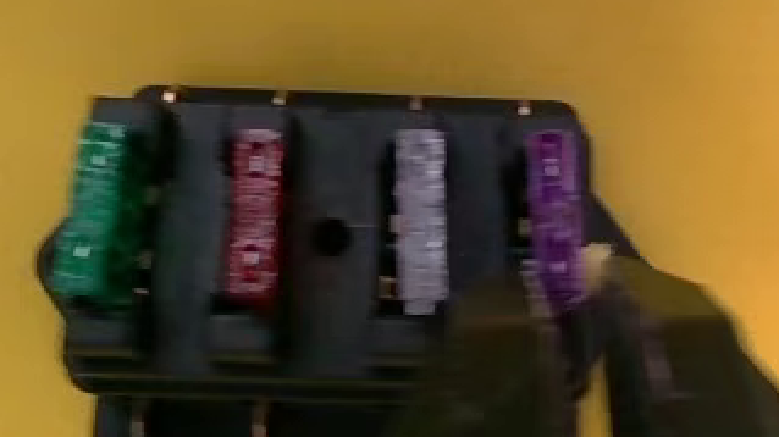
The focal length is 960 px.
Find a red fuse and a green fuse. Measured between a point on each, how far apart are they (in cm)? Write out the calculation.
Red fuse: at (257, 150), depth ≈ 12.1 cm
Green fuse: at (101, 235), depth ≈ 11.3 cm
Difference in the image plane ≈ 2.0 cm
Depth difference = 12.1 − 11.3 = 0.8 cm
Straight-line distance = √(difference in the image plane² + depth difference²) = √(2.0² + 0.8²) = 2.2 cm
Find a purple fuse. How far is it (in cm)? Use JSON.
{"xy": [550, 150], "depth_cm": 11.9}
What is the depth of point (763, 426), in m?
0.07
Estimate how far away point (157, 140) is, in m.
0.12
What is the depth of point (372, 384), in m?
0.12
